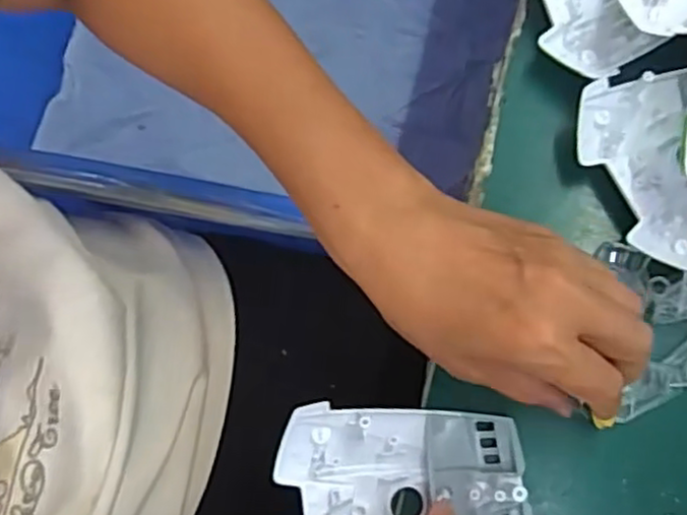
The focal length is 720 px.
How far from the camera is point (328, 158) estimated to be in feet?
1.000

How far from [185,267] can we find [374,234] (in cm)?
22.7

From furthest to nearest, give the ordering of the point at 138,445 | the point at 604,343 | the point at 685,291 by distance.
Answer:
the point at 138,445
the point at 685,291
the point at 604,343

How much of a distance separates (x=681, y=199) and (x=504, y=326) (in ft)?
0.465

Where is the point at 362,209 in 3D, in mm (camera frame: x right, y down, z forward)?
(9, -20, 298)

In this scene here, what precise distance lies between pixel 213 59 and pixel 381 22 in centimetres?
54.5

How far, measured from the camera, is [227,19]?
319 millimetres

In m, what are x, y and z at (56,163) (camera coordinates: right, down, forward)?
(-0.164, -0.056, 0.455)

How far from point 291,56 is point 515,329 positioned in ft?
0.507

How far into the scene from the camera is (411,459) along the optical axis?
0.340 m

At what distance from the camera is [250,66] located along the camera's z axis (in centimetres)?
31.3

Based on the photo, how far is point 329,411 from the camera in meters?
0.332

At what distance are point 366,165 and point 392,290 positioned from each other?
0.055 metres

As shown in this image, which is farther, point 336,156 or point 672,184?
point 672,184

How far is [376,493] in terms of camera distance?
1.116 feet

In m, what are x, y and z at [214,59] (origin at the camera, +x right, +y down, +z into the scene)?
(-0.052, -0.083, 0.314)

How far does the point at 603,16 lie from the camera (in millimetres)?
367

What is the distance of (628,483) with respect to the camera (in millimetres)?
333

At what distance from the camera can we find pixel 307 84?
0.318m

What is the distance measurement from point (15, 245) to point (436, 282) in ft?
0.638

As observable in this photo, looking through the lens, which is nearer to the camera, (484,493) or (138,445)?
(484,493)

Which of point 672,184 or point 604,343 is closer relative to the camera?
point 604,343

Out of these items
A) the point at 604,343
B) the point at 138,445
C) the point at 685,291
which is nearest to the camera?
the point at 604,343
